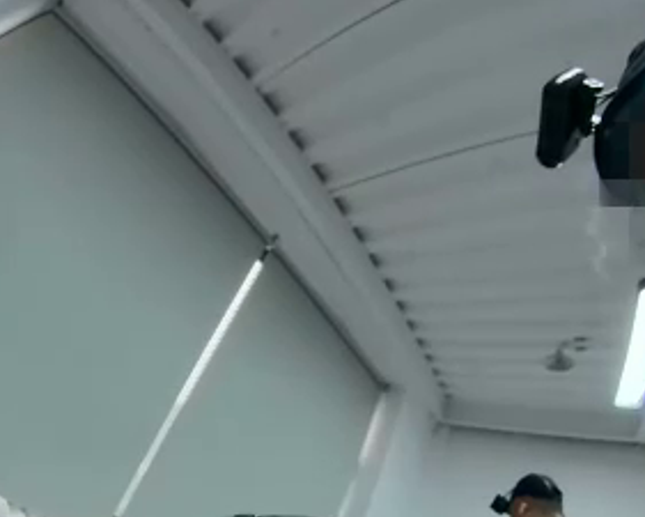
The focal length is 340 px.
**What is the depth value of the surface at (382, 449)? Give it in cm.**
Estimated at 231.5 cm.

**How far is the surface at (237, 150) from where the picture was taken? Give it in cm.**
Looks like 168.4 cm.

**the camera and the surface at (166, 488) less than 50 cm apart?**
No

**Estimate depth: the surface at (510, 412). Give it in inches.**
The depth is 104.8 in.

